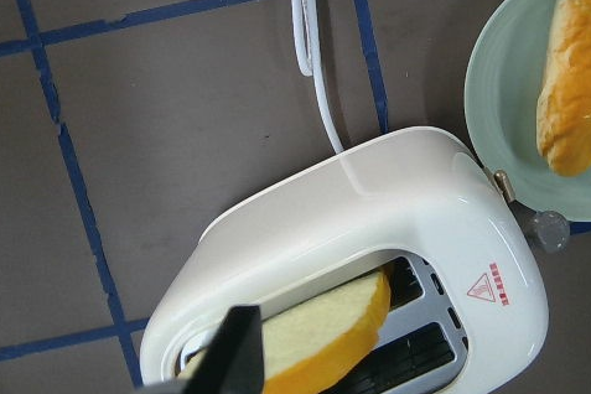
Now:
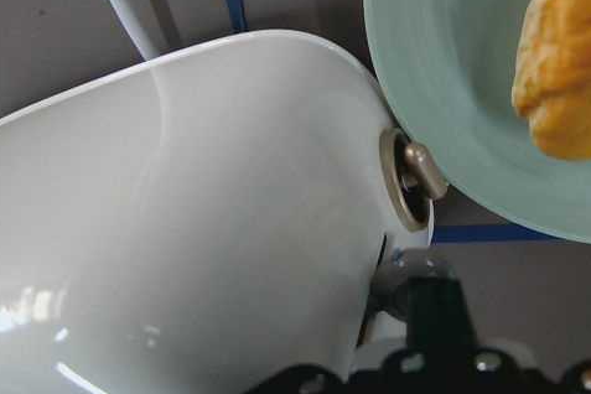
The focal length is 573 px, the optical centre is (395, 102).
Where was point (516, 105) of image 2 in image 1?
[540, 149]
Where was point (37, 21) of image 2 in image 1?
[263, 143]
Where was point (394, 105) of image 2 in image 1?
[482, 159]
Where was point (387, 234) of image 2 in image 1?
[502, 208]
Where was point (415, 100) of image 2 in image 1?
[488, 156]
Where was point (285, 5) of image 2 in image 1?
[410, 117]
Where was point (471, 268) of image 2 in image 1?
hidden
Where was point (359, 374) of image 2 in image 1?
on the gripper
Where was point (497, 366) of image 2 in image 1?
on the gripper
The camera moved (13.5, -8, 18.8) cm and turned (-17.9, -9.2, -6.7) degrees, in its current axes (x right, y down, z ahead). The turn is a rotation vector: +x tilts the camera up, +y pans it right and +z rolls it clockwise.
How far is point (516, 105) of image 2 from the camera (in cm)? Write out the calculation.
In image 1: (540, 149)
Lens distortion: small
With the camera's turn undone = (540, 149) rotated by (17.9, 9.2, 6.7) degrees = (651, -11)
Disparity in x = 651 - 516 = 135 px
Pixels from centre = 651 - 395 = 256 px
Depth = (focal length · move right - pixels from centre · move ahead) / disparity = (573 · 13.5 - 256 · 18.8) / 135 = (7735.5 - 4812.8) / 135 = 2922.7 / 135 = 21.6 cm
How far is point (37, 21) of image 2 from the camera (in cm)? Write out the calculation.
In image 1: (263, 143)
Lens distortion: small
With the camera's turn undone = (263, 143) rotated by (17.9, 9.2, 6.7) degrees = (362, -48)
Disparity in x = 362 - 37 = 325 px
Pixels from centre = 362 - 395 = -33 px
Depth = (focal length · move right - pixels from centre · move ahead) / disparity = (573 · 13.5 - (-33) · 18.8) / 325 = (7735.5 - (-620.4)) / 325 = 8355.9 / 325 = 25.7 cm
